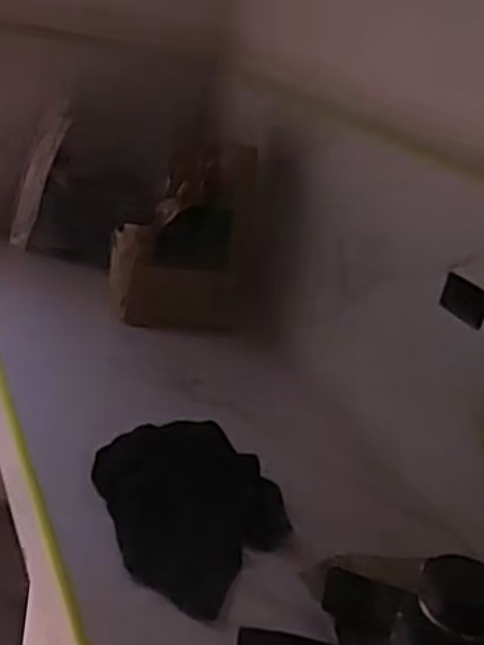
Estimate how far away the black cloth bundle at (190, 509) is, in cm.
112.6
